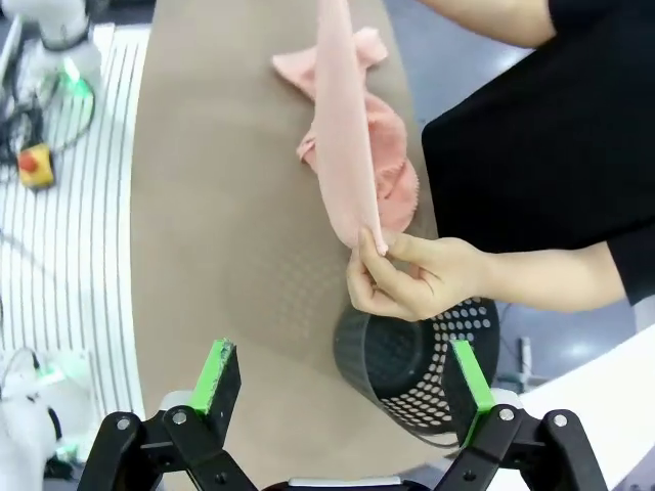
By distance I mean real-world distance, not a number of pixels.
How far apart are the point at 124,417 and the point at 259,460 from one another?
22.78 inches

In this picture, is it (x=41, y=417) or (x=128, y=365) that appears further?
(x=128, y=365)

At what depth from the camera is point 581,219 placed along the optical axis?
481 mm

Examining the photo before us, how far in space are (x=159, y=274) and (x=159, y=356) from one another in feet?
0.450

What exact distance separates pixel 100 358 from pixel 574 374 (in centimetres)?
120.0

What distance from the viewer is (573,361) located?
2095 mm

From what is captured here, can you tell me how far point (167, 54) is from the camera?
0.646 m

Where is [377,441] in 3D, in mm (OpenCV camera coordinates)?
(92, 364, 644)

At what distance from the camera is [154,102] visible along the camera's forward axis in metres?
0.621

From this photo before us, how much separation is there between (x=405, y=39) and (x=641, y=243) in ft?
6.874

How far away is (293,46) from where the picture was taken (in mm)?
742

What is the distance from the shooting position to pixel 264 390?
1.959ft

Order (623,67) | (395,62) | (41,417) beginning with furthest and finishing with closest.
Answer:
(395,62)
(41,417)
(623,67)

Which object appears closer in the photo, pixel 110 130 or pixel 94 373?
pixel 94 373

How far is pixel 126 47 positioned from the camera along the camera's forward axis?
76.0 cm

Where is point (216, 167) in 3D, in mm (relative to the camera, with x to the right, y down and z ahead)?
(-205, -154, 639)

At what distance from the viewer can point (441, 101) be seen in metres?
2.002

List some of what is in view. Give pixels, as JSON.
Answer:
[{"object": "towel", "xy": [348, 153]}]
